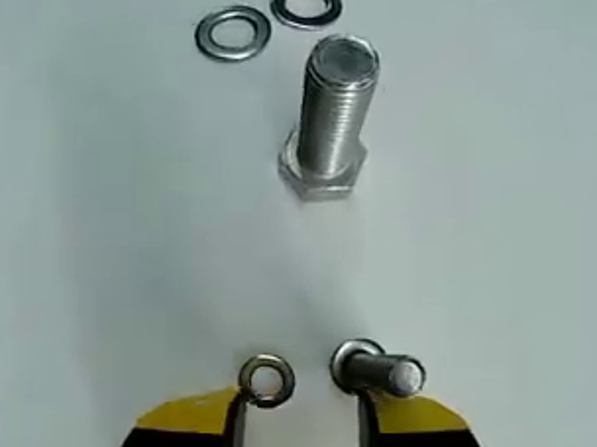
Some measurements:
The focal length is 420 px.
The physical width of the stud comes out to 0.7 in.
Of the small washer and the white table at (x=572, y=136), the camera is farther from the white table.
